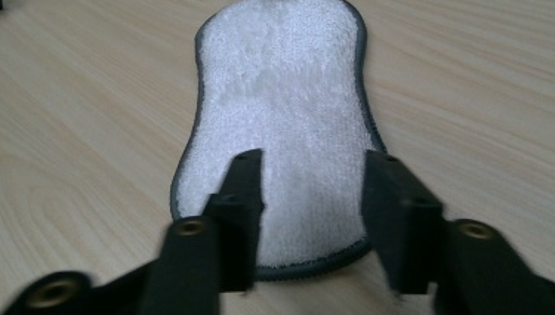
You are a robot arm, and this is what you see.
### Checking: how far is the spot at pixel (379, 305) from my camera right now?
12.3 cm.

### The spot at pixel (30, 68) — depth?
22.7 cm.

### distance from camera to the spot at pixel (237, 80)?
17.6 cm.

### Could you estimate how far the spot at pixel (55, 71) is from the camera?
22.1 cm.

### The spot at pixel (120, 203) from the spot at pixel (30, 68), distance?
14.4 cm.

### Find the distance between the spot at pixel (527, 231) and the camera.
12.6 cm.

